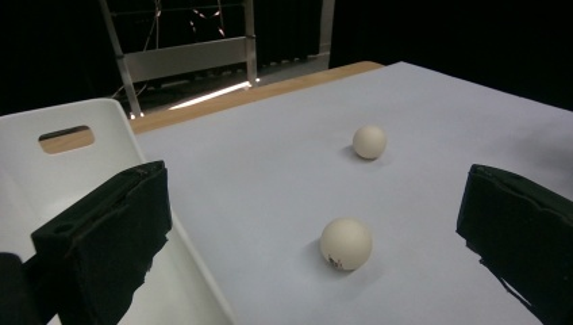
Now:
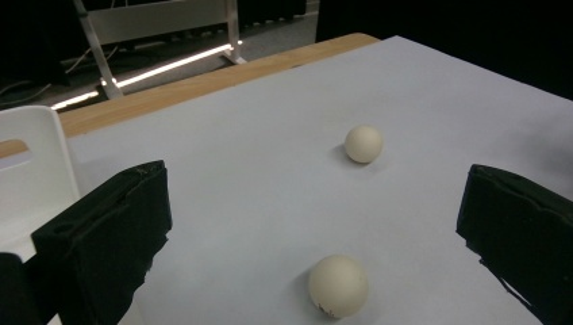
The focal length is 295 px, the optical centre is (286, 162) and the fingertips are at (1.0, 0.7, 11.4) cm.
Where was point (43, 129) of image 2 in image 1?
[107, 118]
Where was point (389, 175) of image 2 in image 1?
[394, 168]
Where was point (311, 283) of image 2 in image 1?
[322, 242]
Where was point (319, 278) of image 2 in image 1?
[328, 233]
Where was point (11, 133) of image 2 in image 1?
[84, 120]
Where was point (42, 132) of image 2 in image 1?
[106, 120]
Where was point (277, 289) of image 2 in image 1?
[293, 251]
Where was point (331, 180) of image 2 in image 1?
[340, 172]
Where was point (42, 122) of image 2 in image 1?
[107, 112]
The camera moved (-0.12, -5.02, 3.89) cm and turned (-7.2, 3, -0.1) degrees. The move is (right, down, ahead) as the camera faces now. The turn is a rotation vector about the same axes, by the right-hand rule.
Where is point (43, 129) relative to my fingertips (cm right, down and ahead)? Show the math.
Same point in image 1: (107, 118)
Lens distortion: small
With the camera's turn undone = (107, 118) rotated by (7.2, -3, 0.1) degrees = (80, 77)
Disparity in y = 77 − 129 = -52 px
Pixels from centre = 77 − 162 = -85 px
Depth = (focal length × move down − pixels from centre × move ahead) / disparity = (295 × (-5.02) − (-85) × 3.89) / (-52) = (-1480.9 − (-330.65)) / (-52) = -1150.25 / (-52) = 22.1 cm
Right of the camera ≈ -18.4 cm
Down from the camera ≈ -2.6 cm
Offset = (right, down, depth) − fingertips = (-18.4, -2.6, 22.1) − (1.0, 0.7, 11.4) = (-19.4, -3.3, 10.7) cm
Between the fingers? no
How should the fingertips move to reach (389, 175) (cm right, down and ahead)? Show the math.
Same point in image 1: (394, 168)
Lens distortion: small
With the camera's turn undone = (394, 168) rotated by (7.2, -3, 0.1) degrees = (377, 131)
Disparity in y = 131 − 175 = -44 px
Pixels from centre = 131 − 162 = -31 px
Depth = (focal length × move down − pixels from centre × move ahead) / disparity = (295 × (-5.02) − (-31) × 3.89) / (-44) = (-1480.9 − (-120.59)) / (-44) = -1360.31 / (-44) = 30.9 cm
Right of the camera = (x − centre x) × depth / focal length = (389 − 286) × 30.9 / 295 = 10.8 cm
Down from the camera = (y − centre y) × depth / focal length = (175 − 162) × 30.9 / 295 = 1.4 cm
Offset = (right, down, depth) − fingertips = (10.8, 1.4, 30.9) − (1.0, 0.7, 11.4) = (9.8, 0.7, 19.5) cm
Between the fingers? no
